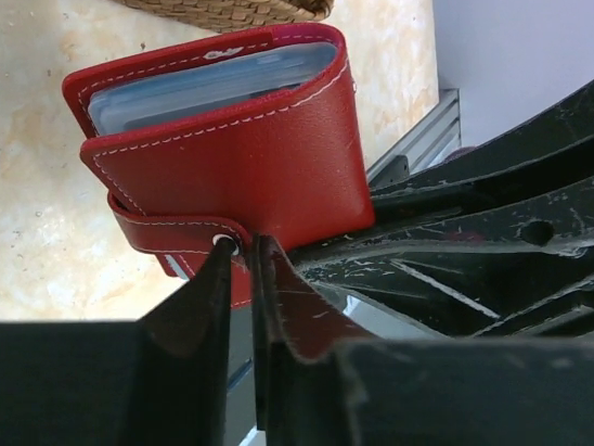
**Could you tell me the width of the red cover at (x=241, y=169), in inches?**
2.7 in.

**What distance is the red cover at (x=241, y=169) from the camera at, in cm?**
12.7 cm.

